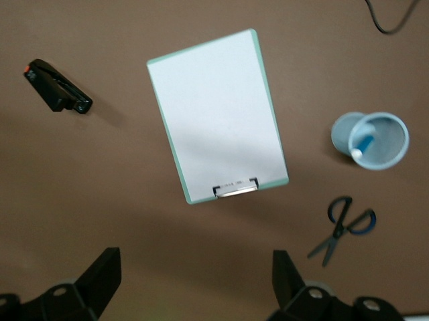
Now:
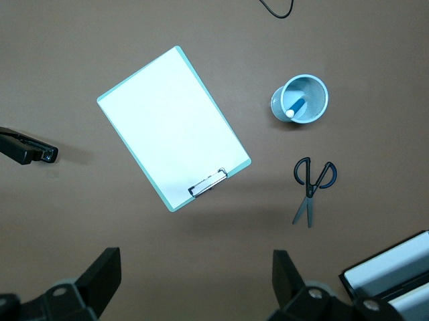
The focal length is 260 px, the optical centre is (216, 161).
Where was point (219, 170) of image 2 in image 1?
[251, 179]
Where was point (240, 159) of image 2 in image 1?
[278, 175]
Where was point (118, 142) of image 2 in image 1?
[156, 115]
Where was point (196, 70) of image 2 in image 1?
[265, 64]
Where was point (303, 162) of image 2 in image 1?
[343, 200]
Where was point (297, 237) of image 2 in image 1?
[306, 271]
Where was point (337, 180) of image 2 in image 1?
[372, 230]
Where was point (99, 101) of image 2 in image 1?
[149, 64]
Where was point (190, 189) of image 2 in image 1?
[214, 188]
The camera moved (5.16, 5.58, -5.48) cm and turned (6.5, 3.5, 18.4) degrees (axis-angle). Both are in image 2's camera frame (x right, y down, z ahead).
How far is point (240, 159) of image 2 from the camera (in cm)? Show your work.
In image 1: (278, 175)
Lens distortion: small
Corrected for the turn = (278, 175) rotated by (-6.5, -3.5, -18.4) degrees = (268, 186)
Shift in x = 268 - 240 = 28 px
Pixels from centre = 268 - 216 = 52 px
Depth = (focal length * move right - pixels from centre * move ahead) / shift = (260 * 5.16 - 52 * (-5.48)) / 28 = (1341.6 - (-284.96)) / 28 = 1626.56 / 28 = 58.1 cm
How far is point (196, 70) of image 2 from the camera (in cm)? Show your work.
In image 1: (265, 64)
Lens distortion: small
Corrected for the turn = (265, 64) rotated by (-6.5, -3.5, -18.4) degrees = (220, 89)
Shift in x = 220 - 196 = 24 px
Pixels from centre = 220 - 216 = 4 px
Depth = (focal length * move right - pixels from centre * move ahead) / shift = (260 * 5.16 - 4 * (-5.48)) / 24 = (1341.6 - (-21.92)) / 24 = 1363.52 / 24 = 56.8 cm
